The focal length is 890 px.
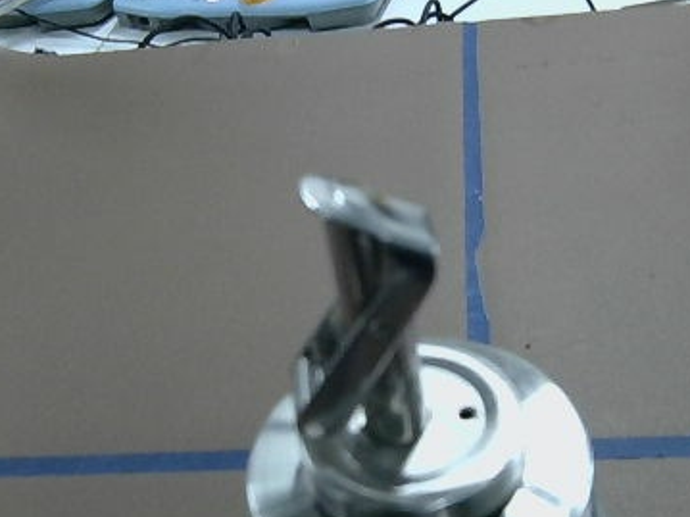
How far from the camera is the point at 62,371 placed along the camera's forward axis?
0.41m

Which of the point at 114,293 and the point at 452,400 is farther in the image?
the point at 114,293

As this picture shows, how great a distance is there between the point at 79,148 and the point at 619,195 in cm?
33.2

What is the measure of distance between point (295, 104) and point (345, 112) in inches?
1.48

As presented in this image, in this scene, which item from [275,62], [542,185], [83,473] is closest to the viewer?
[83,473]

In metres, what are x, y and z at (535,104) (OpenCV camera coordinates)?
(0.117, -0.095, 0.547)

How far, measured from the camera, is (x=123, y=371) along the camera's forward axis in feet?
1.31

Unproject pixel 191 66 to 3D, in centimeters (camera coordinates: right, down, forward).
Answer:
(-11.0, -13.8, 64.9)

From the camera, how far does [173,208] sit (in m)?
0.50

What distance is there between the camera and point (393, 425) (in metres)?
0.12

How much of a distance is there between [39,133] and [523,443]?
53.5cm

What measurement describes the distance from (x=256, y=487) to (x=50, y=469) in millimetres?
256

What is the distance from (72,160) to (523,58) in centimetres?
30.1

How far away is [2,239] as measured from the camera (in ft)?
1.64

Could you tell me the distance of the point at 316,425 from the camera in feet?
0.39

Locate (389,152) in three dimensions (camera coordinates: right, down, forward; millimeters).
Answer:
(26, -62, 521)

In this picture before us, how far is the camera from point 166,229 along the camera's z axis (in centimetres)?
48.6

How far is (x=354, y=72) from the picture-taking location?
2.009 ft

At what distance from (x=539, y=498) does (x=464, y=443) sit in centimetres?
1.2

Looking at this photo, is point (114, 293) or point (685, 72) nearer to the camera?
point (114, 293)

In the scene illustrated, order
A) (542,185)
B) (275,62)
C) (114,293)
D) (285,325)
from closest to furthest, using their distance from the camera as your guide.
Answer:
(285,325), (114,293), (542,185), (275,62)

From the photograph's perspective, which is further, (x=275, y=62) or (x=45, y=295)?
(x=275, y=62)

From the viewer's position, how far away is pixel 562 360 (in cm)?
36.9
